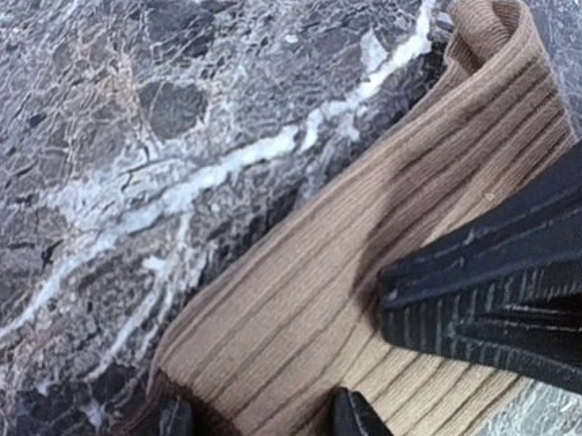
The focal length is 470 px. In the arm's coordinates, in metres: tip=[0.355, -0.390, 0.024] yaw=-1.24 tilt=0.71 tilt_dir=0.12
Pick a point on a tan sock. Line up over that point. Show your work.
Tan sock: pixel (259, 350)
Where the gripper would land: (260, 408)
Offset right in the image ≈ -0.001 m
Offset up in the image ≈ 0.014 m
Image right, in the arm's axes = (cos(yaw), sin(yaw)) = (cos(-1.24), sin(-1.24)) = (0.325, -0.946)
Image up, in the arm's axes = (-sin(yaw), cos(yaw)) = (0.946, 0.325)
Move = offset right * image right + offset up * image up = -0.001 * (0.325, -0.946) + 0.014 * (0.946, 0.325) = (0.013, 0.005) m
New position = tip + move = (0.355, -0.390) + (0.013, 0.005) = (0.368, -0.385) m
Distance to move = sqrt(0.013^2 + 0.005^2) = 0.014 m
Already lined up (within 0.02 m)? 0.014 < 0.02, so yes
